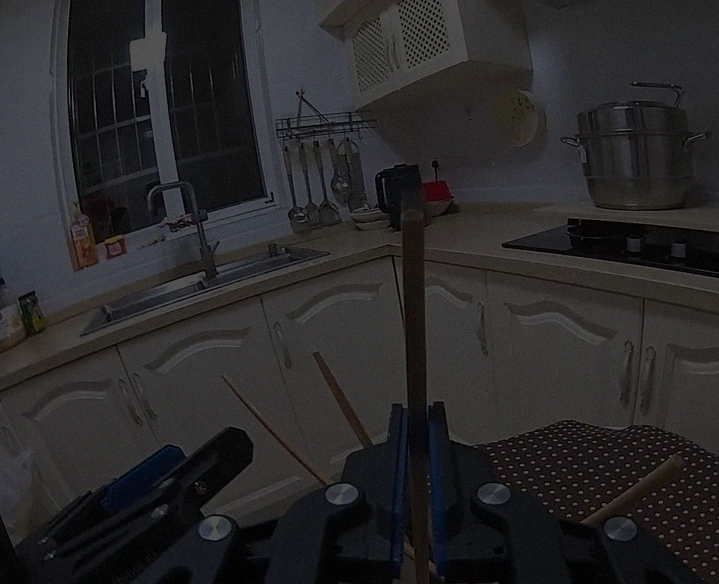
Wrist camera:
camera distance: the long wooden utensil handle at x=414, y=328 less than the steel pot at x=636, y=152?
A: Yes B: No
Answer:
A
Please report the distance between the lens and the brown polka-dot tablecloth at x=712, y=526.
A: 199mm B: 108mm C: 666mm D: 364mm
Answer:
A
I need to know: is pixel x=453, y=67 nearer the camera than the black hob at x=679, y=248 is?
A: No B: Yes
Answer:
A
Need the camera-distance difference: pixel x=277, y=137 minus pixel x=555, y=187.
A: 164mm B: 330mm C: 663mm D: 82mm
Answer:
B
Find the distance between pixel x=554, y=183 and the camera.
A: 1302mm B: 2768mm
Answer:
A
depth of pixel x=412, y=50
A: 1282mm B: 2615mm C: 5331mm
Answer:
A
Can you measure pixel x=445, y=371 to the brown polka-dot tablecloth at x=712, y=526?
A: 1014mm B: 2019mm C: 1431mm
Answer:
A
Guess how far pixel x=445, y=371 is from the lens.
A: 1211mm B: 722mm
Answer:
A
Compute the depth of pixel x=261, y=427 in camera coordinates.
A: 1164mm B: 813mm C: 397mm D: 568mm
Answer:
A
